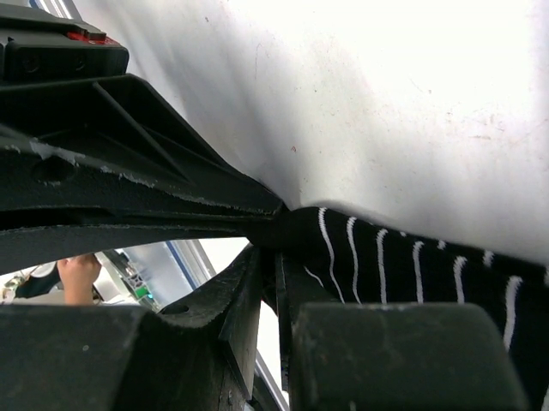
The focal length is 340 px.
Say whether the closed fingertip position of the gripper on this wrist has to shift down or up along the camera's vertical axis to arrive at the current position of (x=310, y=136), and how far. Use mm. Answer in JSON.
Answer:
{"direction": "up", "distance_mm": 40}

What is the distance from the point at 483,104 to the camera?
67mm

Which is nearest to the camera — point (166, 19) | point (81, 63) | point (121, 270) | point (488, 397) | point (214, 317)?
point (488, 397)

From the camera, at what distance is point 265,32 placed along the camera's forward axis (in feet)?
0.335

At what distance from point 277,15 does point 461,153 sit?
63 mm

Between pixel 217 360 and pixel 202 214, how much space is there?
54 mm

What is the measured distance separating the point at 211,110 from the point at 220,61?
0.028 m

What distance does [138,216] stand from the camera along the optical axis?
0.108m

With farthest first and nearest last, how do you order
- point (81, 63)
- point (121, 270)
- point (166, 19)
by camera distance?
point (121, 270) > point (166, 19) > point (81, 63)

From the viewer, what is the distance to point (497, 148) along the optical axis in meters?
0.069

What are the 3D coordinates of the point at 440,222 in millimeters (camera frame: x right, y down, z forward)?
(42, 5, 89)

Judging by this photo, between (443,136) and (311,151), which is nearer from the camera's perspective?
(443,136)

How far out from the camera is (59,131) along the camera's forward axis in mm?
107

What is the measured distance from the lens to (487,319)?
3.4 cm

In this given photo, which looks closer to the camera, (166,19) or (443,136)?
(443,136)

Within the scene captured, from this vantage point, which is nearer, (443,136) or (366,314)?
(366,314)

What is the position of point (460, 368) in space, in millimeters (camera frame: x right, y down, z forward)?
(16, 15, 30)

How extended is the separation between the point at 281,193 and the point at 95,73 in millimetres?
81

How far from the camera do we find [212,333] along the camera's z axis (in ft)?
0.225

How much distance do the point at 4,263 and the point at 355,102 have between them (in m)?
0.107

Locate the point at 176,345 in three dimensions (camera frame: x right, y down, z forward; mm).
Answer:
(-15, 20, 48)

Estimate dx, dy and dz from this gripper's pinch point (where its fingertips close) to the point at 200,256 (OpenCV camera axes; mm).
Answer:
(-63, 26, 133)

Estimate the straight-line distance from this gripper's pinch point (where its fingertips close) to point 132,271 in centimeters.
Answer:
71.5

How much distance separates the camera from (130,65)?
0.638ft

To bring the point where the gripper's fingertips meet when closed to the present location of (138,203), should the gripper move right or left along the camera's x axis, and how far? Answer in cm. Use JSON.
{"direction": "left", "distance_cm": 3.8}

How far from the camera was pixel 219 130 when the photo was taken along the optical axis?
15.4 cm

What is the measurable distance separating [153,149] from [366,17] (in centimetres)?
7.9
